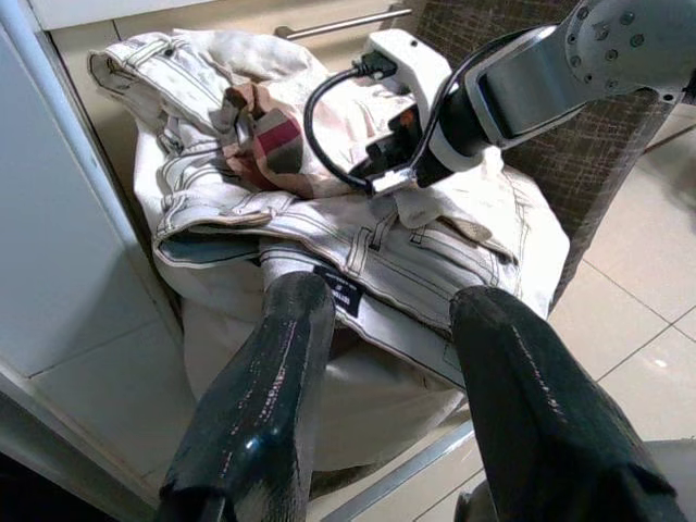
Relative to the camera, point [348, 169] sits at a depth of 15.6 inches.
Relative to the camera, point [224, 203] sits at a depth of 13.1 inches.
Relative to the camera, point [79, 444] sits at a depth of 18.4 inches.
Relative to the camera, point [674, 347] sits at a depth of 45.4 inches.
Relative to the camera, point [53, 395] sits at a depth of 16.3 inches.
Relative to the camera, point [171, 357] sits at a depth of 18.5 inches.
